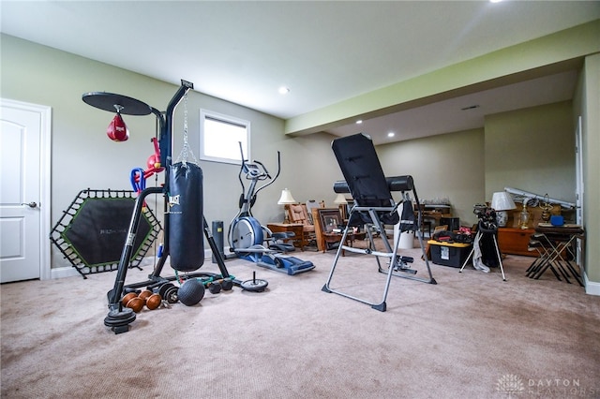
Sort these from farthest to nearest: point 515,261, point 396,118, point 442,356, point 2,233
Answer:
point 396,118 > point 515,261 > point 2,233 > point 442,356

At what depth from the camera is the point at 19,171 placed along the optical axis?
314 centimetres

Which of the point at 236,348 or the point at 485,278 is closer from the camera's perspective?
the point at 236,348

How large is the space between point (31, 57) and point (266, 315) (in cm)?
431

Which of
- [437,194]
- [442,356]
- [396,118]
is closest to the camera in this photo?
[442,356]

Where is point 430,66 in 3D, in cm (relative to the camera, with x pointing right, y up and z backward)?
(195, 200, -379)

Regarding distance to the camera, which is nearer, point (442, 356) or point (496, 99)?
point (442, 356)

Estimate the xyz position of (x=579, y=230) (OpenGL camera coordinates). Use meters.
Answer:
(3.22, -0.36, -2.92)

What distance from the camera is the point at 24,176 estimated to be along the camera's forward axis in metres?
3.17

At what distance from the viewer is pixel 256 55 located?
354cm

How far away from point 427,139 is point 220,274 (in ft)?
24.4

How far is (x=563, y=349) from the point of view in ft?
5.25

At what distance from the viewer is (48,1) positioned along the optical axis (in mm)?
2584

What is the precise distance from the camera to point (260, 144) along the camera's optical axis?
18.6 ft

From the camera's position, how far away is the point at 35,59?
3240mm

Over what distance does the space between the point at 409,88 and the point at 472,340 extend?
12.4 ft

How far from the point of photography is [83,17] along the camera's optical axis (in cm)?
280

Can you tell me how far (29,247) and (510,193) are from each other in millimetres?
8268

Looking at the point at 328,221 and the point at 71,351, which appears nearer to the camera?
the point at 71,351

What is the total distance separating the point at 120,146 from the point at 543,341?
5.16 m

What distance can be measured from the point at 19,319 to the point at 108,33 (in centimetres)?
314

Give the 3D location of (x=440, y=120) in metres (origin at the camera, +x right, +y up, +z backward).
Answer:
(3.47, 1.96, -6.27)

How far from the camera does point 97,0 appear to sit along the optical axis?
8.40 feet
